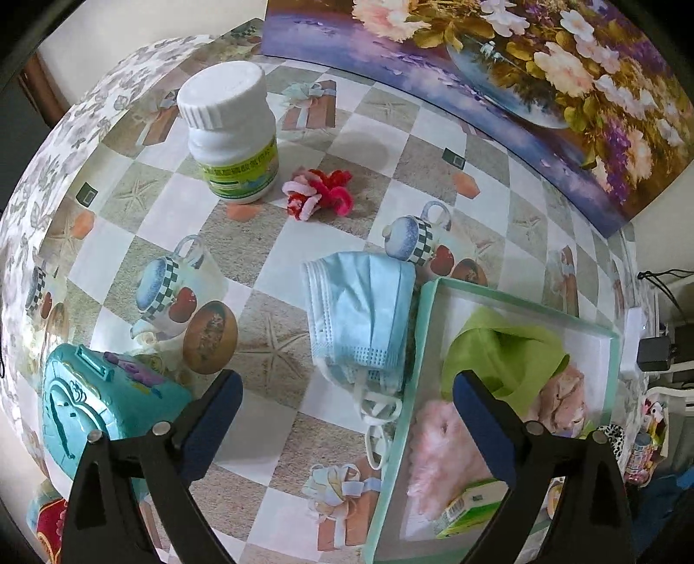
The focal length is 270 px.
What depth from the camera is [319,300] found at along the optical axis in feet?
0.560

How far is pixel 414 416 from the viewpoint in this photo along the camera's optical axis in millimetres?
174

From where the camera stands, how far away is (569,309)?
0.219m

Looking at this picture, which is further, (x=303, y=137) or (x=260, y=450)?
(x=303, y=137)

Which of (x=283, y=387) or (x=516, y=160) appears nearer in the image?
(x=283, y=387)

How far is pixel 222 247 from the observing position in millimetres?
181

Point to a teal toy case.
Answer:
(87, 395)

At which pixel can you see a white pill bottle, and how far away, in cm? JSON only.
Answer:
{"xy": [229, 134], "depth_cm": 11.5}

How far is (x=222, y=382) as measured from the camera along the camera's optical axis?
93 mm

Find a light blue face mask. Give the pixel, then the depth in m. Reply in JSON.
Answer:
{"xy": [359, 316], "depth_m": 0.166}

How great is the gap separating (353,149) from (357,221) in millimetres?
76

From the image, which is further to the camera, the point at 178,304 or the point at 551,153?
the point at 551,153

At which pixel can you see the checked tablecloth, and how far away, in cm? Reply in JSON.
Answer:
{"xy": [269, 342], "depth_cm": 17.4}

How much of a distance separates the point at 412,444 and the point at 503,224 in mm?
215

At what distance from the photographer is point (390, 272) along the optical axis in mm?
175

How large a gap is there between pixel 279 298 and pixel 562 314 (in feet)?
0.803

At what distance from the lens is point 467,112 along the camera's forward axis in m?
0.238

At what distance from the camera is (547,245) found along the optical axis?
0.228 meters

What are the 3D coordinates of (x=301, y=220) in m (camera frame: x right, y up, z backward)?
(-0.033, 0.058, -0.194)

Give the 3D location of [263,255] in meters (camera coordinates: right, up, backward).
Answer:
(-0.060, 0.031, -0.184)

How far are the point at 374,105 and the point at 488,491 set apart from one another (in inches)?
14.33
